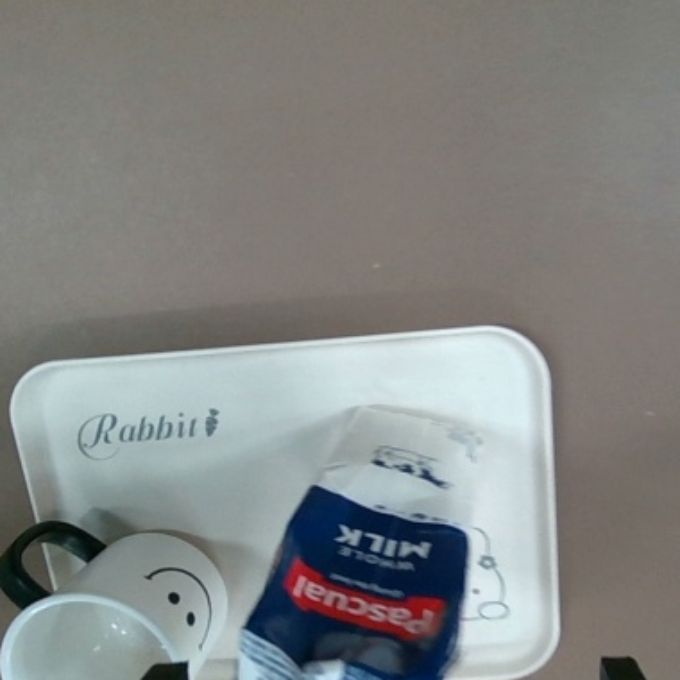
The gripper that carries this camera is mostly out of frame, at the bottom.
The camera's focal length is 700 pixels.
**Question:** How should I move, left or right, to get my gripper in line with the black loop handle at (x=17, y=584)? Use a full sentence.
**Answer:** To bring the tool in line with the black loop handle at (x=17, y=584), nudge it left.

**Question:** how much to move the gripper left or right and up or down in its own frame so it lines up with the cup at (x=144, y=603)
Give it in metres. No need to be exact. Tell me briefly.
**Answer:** Shift 0.14 metres to the left and 0.06 metres down.

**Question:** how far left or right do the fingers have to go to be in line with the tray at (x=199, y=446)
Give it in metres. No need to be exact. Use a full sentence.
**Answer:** I need to move sideways to line up with the tray at (x=199, y=446), and the move is 0.13 metres to the left.

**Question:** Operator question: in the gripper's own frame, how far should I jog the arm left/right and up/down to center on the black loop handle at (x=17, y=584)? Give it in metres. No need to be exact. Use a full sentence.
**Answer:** Move the gripper 0.20 metres to the left and 0.05 metres down.

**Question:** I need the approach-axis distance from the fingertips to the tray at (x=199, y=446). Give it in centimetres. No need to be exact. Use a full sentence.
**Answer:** The remaining forward travel before the fingers are even with the tray at (x=199, y=446) is 25 centimetres.

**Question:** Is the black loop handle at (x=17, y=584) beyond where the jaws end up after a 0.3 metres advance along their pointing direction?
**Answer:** no

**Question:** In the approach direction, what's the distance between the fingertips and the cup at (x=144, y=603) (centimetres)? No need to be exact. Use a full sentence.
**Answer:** The forward offset of the cup at (x=144, y=603) from the gripper's fingertips along the approach axis is 18 centimetres.

